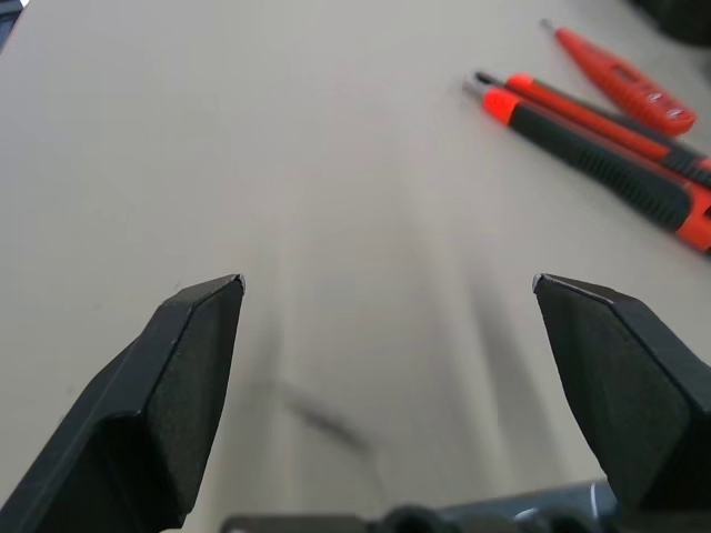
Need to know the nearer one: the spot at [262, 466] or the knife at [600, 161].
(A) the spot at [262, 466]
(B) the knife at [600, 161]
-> A
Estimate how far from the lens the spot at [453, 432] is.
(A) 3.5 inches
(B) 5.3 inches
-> B
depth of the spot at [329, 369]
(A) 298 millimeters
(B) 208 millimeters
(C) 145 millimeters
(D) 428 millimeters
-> C
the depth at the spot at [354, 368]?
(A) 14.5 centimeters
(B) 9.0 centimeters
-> A
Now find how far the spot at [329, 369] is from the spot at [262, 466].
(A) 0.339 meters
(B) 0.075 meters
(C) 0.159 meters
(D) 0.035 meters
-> D
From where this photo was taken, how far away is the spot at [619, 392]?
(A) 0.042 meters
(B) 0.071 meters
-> B
